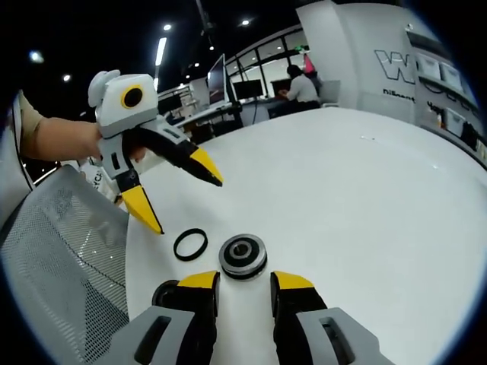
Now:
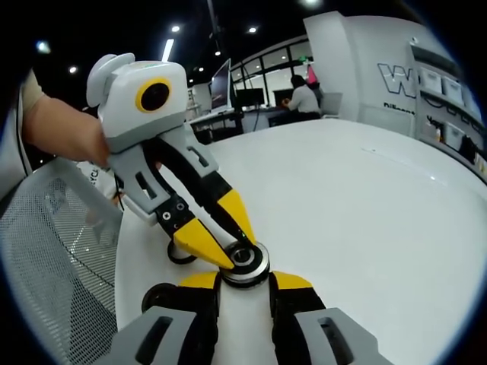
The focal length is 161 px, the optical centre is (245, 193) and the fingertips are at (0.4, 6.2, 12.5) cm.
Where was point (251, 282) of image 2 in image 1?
[249, 273]
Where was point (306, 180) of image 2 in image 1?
[303, 172]
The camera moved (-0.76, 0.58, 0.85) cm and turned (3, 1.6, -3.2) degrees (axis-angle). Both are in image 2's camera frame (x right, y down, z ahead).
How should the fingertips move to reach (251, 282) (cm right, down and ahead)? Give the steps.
In image 1: (249, 273)
Lens distortion: significant, but it mostly cancels in the depth
Without the rotation = (249, 273) rotated by (-3, -1.6, 3.2) degrees = (240, 284)
Shift in x = 240 − 251 = -11 px
Pixels from centre = 240 − 245 = -5 px
Depth = (focal length × move right − pixels from centre × move ahead) / shift = (161 × (-0.76) − (-5) × 0.85) / (-11) = (-122.36 − (-4.25)) / (-11) = -118.11 / (-11) = 10.7 cm
Right of the camera ≈ 0.4 cm
Down from the camera ≈ 6.6 cm
From the fingertips = (right, down, depth) − fingertips = (0.4, 6.6, 10.7) − (0.4, 6.2, 12.5) = (0.0, 0.4, -1.8) cm
Is that point where the fingertips would close? yes
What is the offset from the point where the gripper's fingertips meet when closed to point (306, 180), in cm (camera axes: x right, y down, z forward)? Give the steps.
In image 1: (303, 172)
Lens distortion: small
Without the rotation = (303, 172) rotated by (-3, -1.6, 3.2) degrees = (299, 184)
Shift in x = 299 − 306 = -7 px, too small to triangulate
Depth ≈ 24.7 cm
Right of the camera ≈ 9.8 cm
Down from the camera ≈ -2.1 cm
From the fingertips = (right, down, depth) − fingertips = (9.8, -2.1, 24.7) − (0.4, 6.2, 12.5) = (9.4, -8.3, 12.2) cm
Is that point where the fingertips would close? no
